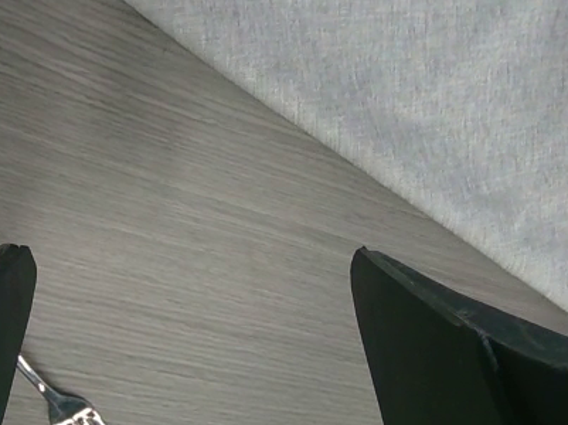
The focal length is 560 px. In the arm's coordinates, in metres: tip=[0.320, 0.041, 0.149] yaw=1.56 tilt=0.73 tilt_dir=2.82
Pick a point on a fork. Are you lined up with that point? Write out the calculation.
Fork: pixel (78, 424)
Spot straight below the gripper: (121, 177)
Offset right in the picture ≈ -0.027 m
Offset up in the picture ≈ -0.135 m
Picture right, in the arm's axes = (cos(yaw), sin(yaw)) = (cos(1.56), sin(1.56)) = (0.011, 1.000)
Picture up, in the arm's axes = (-sin(yaw), cos(yaw)) = (-1.000, 0.011)
Move = offset right · picture right + offset up · picture up = -0.027 · (0.011, 1.000) + (-0.135) · (-1.000, 0.011) = (0.135, -0.028) m
Goal = tip + move = (0.320, 0.041) + (0.135, -0.028) = (0.455, 0.013) m
Distance to move = √(0.135² + (-0.028)²) = 0.138 m
Lined up (within 0.02 m)? 0.138 ≥ 0.02, so no
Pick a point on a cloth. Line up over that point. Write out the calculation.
Cloth: pixel (439, 9)
Spot straight below the gripper: (121, 177)
Offset right in the picture ≈ 0.176 m
Offset up in the picture ≈ 0.087 m
Picture right, in the arm's axes = (cos(yaw), sin(yaw)) = (cos(1.56), sin(1.56)) = (0.011, 1.000)
Picture up, in the arm's axes = (-sin(yaw), cos(yaw)) = (-1.000, 0.011)
Move = offset right · picture right + offset up · picture up = 0.176 · (0.011, 1.000) + 0.087 · (-1.000, 0.011) = (-0.085, 0.177) m
Goal = tip + move = (0.320, 0.041) + (-0.085, 0.177) = (0.235, 0.218) m
Distance to move = √((-0.085)² + 0.177²) = 0.196 m
Lined up to begin with (within 0.02 m)? 0.196 ≥ 0.02, so no
